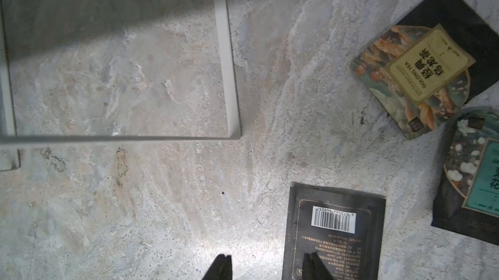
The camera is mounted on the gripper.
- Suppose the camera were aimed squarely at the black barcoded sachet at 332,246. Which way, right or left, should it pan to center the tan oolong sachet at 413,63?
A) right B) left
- A
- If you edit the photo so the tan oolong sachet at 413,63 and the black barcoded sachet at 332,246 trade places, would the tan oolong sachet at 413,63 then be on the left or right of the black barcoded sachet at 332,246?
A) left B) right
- A
